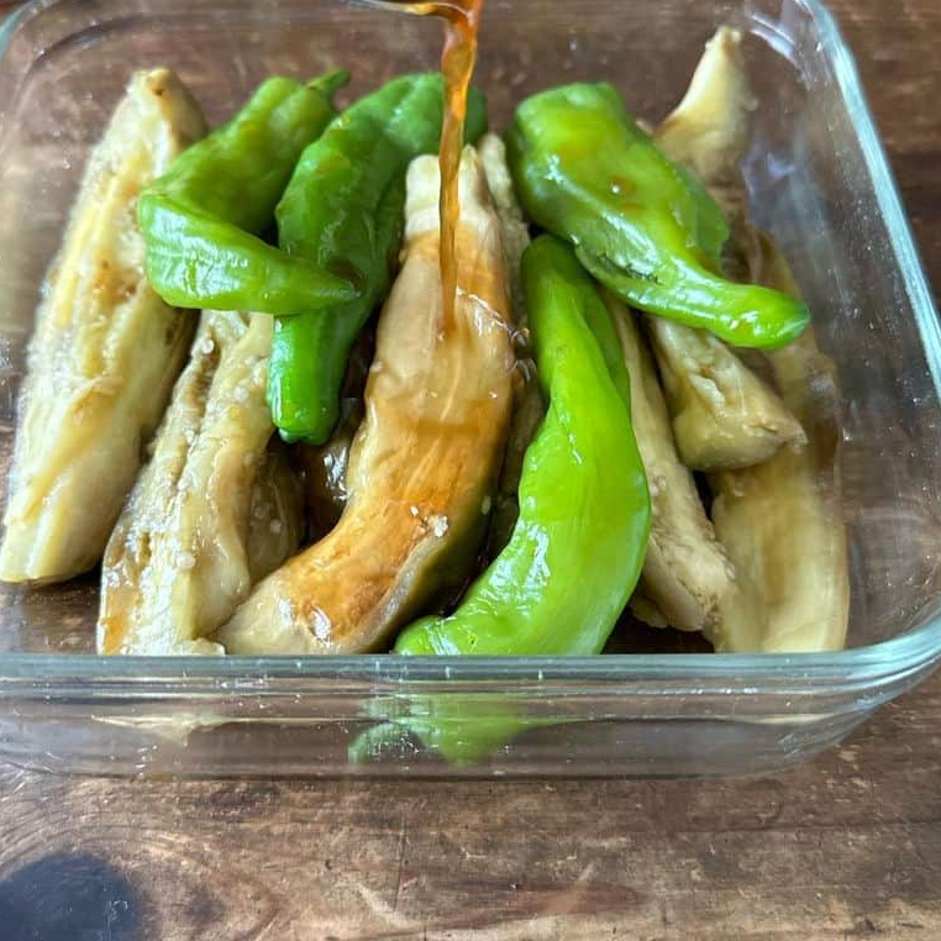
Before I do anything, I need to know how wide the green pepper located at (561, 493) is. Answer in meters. My estimate is 0.022 m.
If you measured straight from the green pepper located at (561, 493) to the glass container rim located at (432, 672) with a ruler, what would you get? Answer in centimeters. I get 4.2 cm.
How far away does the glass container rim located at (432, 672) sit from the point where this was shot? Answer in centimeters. Roughly 30.5 cm.
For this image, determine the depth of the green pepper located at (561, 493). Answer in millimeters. Somewhere near 331 mm.
